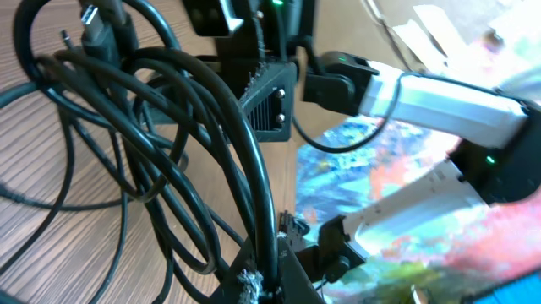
### Depth estimate for pixel (87,191), please. A rough figure will do.
Roughly 32 cm.

### From this vantage point, how far off is pixel (435,78)? A rough figure will do.
Roughly 32 cm.

### Report the depth value at pixel (328,247). A rough figure will do.
Roughly 46 cm.

### From this vantage point, how far off is pixel (31,257)? A rough figure will do.
Roughly 25 cm.

### Is pixel (333,240) farther from the camera than pixel (491,291), or is it the other way around?
Pixel (491,291).

